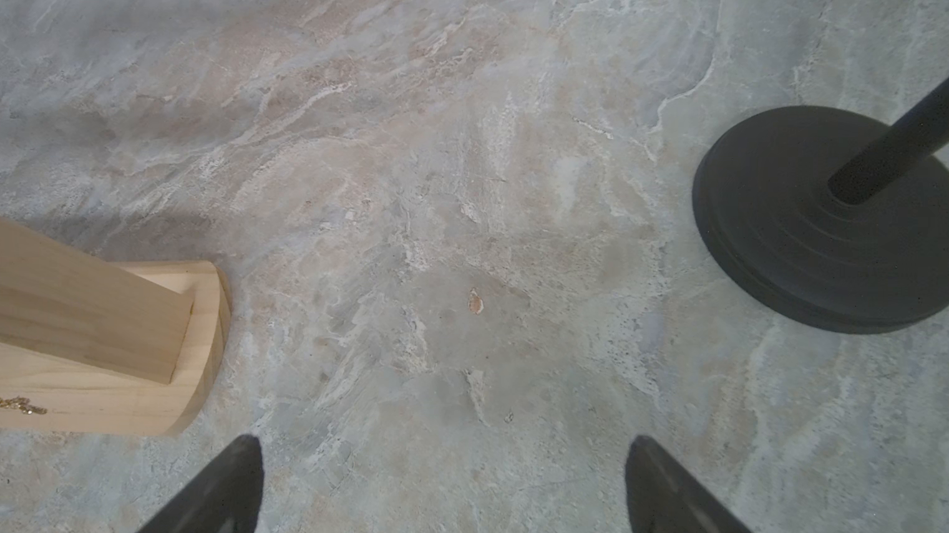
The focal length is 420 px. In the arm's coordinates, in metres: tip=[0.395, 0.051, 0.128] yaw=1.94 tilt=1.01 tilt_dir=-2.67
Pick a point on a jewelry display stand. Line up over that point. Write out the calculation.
Jewelry display stand: at (11, 333)
Spot straight below the gripper: (479, 469)
Gap right in the picture ≈ -0.157 m
Gap up in the picture ≈ 0.035 m
Picture right, in the arm's axes = (cos(yaw), sin(yaw)) = (cos(1.94), sin(1.94)) = (-0.361, 0.933)
Picture up, in the arm's axes = (-sin(yaw), cos(yaw)) = (-0.933, -0.361)
Move = gap right * picture right + gap up * picture up = -0.157 * (-0.361, 0.933) + 0.035 * (-0.933, -0.361) = (0.024, -0.159) m
Target = tip + move = (0.395, 0.051) + (0.024, -0.159) = (0.419, -0.108) m
Length of the move = sqrt(0.024^2 + (-0.159)^2) = 0.161 m
Already lined up (within 0.02 m)? 0.161 >= 0.02, so no
